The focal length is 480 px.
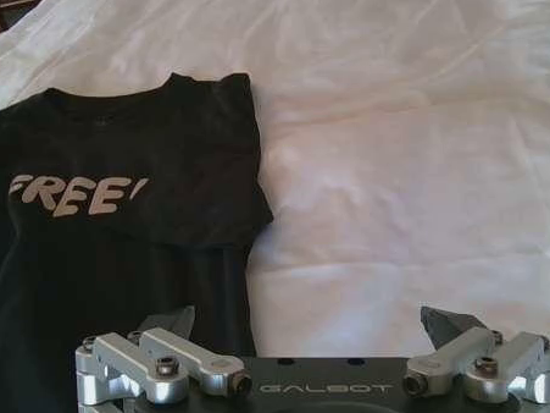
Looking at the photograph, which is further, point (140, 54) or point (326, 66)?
point (140, 54)

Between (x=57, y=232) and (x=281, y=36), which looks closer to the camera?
(x=57, y=232)

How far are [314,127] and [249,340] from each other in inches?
10.12

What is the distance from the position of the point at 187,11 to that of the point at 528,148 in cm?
65.7

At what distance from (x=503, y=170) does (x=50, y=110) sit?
1.867 feet

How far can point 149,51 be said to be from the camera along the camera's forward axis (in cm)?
76.0

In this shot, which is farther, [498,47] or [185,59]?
[185,59]

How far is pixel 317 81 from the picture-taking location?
1.938 ft

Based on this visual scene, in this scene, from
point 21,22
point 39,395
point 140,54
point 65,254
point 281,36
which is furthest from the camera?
point 21,22

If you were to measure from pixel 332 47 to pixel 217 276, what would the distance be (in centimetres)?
38.7

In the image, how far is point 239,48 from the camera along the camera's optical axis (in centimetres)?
69.7

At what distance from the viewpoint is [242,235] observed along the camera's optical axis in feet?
1.341

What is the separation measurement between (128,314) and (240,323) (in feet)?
0.314

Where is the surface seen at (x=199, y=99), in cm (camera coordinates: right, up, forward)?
(-9.5, 13.4, 60.4)

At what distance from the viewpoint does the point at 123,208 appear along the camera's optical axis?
48.8cm

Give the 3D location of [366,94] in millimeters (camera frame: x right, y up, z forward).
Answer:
(104, 127, 539)

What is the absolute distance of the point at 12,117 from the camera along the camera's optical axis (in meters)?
0.651

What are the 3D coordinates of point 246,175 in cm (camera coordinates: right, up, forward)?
(-2.7, 3.0, 47.1)

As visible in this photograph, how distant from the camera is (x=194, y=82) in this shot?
2.094 ft

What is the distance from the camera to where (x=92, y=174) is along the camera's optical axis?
538mm

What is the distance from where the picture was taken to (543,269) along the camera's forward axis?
0.329 metres

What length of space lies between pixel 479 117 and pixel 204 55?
417 mm

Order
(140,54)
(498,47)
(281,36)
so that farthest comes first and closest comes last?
(140,54) > (281,36) > (498,47)
